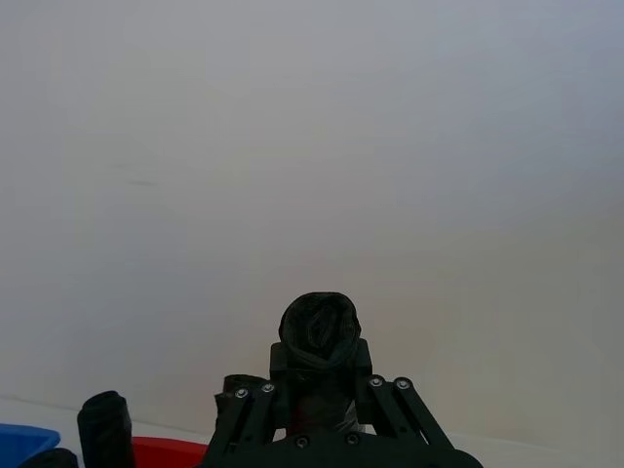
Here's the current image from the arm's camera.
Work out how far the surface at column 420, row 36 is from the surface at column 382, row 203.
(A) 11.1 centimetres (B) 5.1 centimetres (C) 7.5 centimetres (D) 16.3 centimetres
(D) 16.3 centimetres

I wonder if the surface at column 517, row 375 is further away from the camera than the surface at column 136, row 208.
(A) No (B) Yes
(A) No

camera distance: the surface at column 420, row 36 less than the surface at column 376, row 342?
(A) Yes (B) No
(A) Yes

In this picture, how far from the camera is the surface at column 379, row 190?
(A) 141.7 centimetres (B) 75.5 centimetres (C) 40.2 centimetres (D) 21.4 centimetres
(C) 40.2 centimetres

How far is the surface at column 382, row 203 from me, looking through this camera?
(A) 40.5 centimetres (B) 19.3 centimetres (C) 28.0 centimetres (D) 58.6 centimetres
(A) 40.5 centimetres

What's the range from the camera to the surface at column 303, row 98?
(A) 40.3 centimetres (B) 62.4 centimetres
(A) 40.3 centimetres

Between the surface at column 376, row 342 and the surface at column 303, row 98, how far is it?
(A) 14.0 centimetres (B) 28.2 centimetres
(B) 28.2 centimetres

